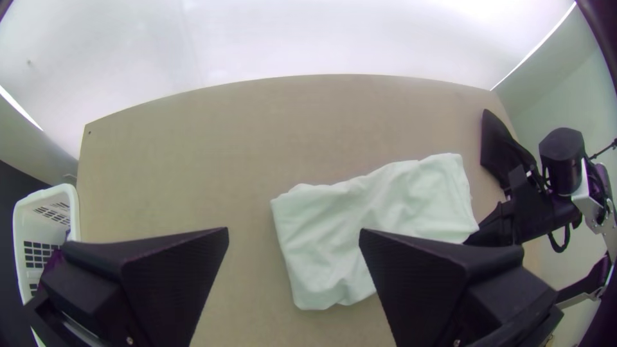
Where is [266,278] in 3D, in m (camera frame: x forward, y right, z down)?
(0.279, -0.036, 0.137)

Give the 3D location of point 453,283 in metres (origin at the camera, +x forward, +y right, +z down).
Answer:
(0.041, 0.042, 0.027)

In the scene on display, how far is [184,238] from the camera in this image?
0.241ft

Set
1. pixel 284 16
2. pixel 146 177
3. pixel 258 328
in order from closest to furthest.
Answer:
1. pixel 258 328
2. pixel 146 177
3. pixel 284 16

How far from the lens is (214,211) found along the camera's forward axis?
0.297 meters

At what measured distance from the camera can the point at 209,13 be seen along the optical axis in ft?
1.011

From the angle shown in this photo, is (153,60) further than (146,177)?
Yes

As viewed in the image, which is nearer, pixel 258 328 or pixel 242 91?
pixel 258 328

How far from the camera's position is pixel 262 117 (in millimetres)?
349

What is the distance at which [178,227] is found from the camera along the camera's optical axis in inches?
11.18

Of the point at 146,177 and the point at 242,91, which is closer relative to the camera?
the point at 146,177

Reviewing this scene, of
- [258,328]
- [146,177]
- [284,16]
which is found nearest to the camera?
[258,328]

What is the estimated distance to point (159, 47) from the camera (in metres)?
0.338

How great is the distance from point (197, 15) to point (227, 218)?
1.213 feet

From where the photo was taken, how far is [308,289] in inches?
9.69

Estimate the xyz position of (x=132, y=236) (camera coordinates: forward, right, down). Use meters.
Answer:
(0.268, -0.247, 0.090)

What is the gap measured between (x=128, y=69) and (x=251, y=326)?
1.832 ft

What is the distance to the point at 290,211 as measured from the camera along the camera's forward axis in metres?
0.275

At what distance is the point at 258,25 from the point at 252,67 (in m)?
0.115

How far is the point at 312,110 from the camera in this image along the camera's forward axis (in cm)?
36.3

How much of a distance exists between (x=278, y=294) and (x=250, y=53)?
1.534 feet

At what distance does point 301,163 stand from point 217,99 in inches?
7.20

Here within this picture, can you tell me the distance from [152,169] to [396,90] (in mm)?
485
